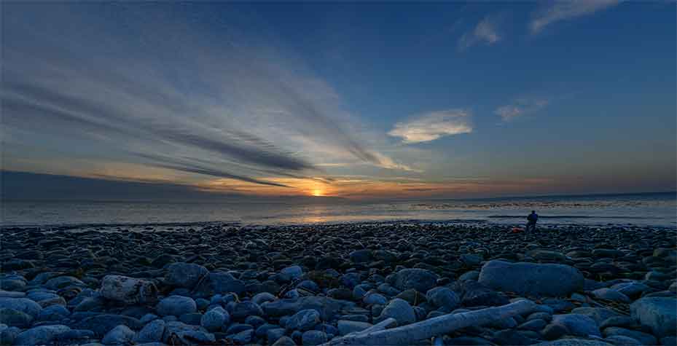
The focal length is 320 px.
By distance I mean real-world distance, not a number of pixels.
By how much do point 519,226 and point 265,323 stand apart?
21.3m

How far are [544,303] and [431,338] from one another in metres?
2.64

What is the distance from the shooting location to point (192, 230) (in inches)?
786

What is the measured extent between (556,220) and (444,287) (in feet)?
83.7

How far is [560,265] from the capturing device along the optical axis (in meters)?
5.78

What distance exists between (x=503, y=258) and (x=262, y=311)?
23.2 feet

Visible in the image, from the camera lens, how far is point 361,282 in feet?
20.8

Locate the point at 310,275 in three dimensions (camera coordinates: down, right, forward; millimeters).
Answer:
(2085, -577, 6480)

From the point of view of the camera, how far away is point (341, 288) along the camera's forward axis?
5.51 metres

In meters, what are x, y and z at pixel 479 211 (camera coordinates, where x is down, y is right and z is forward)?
(4.80, 17.58, 39.72)

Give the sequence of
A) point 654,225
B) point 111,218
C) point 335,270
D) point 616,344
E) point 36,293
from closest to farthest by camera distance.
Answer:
1. point 616,344
2. point 36,293
3. point 335,270
4. point 654,225
5. point 111,218

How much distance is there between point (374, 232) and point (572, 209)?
32.2 meters

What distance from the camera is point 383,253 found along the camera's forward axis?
879cm

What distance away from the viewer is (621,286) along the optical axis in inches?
215

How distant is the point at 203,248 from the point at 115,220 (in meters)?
21.0

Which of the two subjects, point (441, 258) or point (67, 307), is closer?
point (67, 307)

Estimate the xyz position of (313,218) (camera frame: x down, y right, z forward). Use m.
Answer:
(4.79, -2.63, 33.88)

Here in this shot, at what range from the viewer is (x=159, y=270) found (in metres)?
7.43

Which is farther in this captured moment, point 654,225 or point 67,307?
point 654,225

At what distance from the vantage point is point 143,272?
717 centimetres

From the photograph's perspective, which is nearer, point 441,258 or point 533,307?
point 533,307

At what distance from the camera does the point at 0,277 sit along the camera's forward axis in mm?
6535

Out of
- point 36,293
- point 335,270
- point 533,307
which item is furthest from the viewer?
point 335,270
